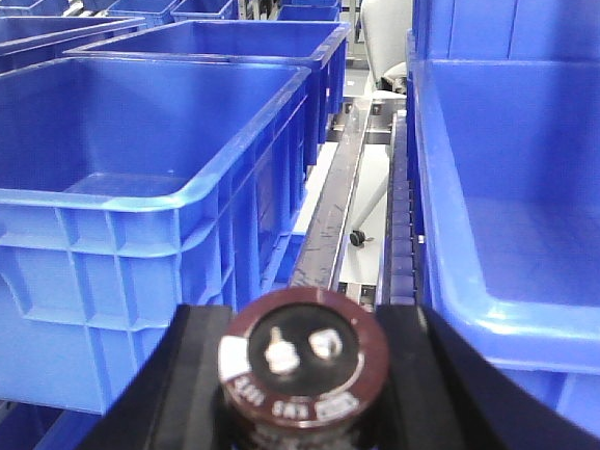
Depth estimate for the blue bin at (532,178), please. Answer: Estimated at 0.577 m.
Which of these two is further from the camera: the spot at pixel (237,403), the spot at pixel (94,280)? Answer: Looks like the spot at pixel (94,280).
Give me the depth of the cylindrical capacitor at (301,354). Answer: The depth is 0.089 m.
